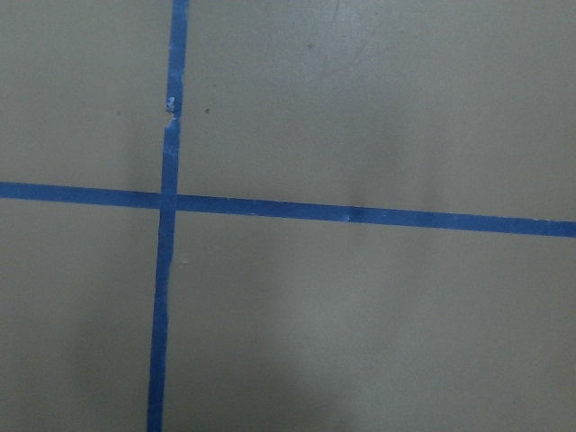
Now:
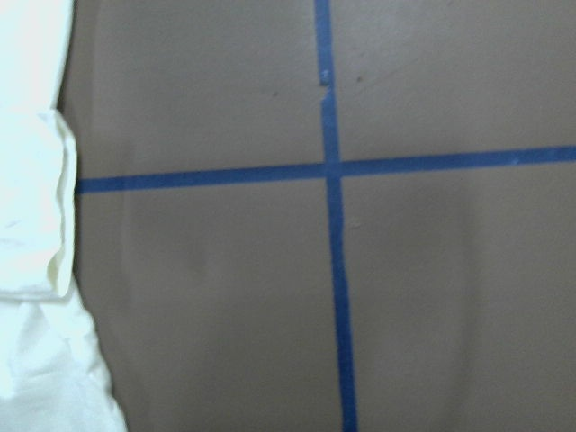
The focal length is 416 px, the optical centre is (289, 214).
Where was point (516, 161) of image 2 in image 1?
[350, 219]
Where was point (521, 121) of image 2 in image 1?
[361, 179]
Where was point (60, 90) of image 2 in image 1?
out of view
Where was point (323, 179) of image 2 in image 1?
[157, 210]
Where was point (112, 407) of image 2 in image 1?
out of view
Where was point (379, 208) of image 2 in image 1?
[209, 247]
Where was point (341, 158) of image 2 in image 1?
[178, 191]
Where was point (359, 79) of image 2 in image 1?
[207, 112]
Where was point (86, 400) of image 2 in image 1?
out of view
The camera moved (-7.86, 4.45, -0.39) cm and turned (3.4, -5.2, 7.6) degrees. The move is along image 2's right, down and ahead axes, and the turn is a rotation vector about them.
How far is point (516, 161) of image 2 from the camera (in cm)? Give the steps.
Same point in image 1: (350, 219)
Lens distortion: small
Corrected for the turn = (350, 219) rotated by (-3.4, 5.2, -7.6) degrees = (391, 233)
Shift in x = 391 - 516 = -125 px
Pixels from centre = 391 - 289 = 102 px
Depth = (focal length · move right - pixels from centre · move ahead) / shift = (416 · (-7.86) - 102 · (-0.39)) / (-125) = (-3269.76 - (-39.78)) / (-125) = -3229.98 / (-125) = 25.8 cm
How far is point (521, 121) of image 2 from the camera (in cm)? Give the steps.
Same point in image 1: (361, 179)
Lens distortion: small
Corrected for the turn = (361, 179) rotated by (-3.4, 5.2, -7.6) degrees = (396, 191)
Shift in x = 396 - 521 = -125 px
Pixels from centre = 396 - 289 = 107 px
Depth = (focal length · move right - pixels from centre · move ahead) / shift = (416 · (-7.86) - 107 · (-0.39)) / (-125) = (-3269.76 - (-41.73)) / (-125) = -3228.03 / (-125) = 25.8 cm
